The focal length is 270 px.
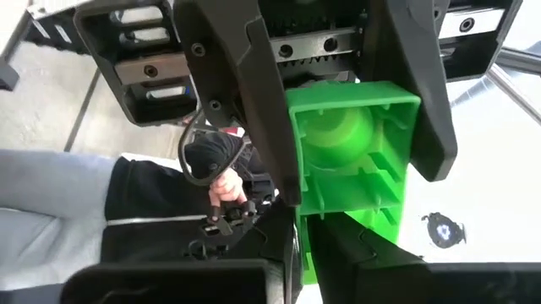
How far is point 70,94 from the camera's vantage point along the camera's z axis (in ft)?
6.246

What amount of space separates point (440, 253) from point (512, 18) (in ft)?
8.208

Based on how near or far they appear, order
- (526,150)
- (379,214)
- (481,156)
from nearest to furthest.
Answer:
(379,214) < (526,150) < (481,156)

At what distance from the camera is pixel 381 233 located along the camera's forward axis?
0.314ft

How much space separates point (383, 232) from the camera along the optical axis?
9.5 cm

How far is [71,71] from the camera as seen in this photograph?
187.2 cm

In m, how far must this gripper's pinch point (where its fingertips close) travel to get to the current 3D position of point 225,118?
0.051

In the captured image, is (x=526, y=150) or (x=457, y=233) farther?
(x=457, y=233)

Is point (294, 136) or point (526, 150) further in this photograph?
point (526, 150)

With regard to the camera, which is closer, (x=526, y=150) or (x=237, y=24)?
(x=237, y=24)

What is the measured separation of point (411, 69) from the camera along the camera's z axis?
7.6 centimetres

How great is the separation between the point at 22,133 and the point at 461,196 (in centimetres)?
299.8

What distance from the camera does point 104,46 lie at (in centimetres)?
11.6

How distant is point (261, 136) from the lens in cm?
7.8

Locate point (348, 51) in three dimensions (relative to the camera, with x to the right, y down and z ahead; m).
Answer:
(0.035, -0.048, 0.126)

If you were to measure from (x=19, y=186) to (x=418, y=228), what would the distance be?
2567mm

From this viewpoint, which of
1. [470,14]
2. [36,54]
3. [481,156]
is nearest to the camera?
[470,14]

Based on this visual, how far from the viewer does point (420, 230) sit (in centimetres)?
230.8

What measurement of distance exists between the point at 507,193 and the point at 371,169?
243.4 cm

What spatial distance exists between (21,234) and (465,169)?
262.8 centimetres

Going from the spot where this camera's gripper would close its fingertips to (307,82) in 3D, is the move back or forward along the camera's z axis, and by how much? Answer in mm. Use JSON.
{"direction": "forward", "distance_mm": 26}

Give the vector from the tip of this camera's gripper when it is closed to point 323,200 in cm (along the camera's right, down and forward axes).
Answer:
(0.5, -0.5, -2.6)

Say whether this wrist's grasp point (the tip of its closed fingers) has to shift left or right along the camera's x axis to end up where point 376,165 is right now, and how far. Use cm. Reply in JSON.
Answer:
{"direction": "right", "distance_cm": 2.5}

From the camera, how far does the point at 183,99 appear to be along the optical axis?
5.76 inches

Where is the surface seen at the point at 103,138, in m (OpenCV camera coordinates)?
(-1.504, -0.150, 2.418)

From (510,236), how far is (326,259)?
242.6 centimetres

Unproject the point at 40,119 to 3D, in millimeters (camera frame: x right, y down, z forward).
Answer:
(-1422, -218, 1662)
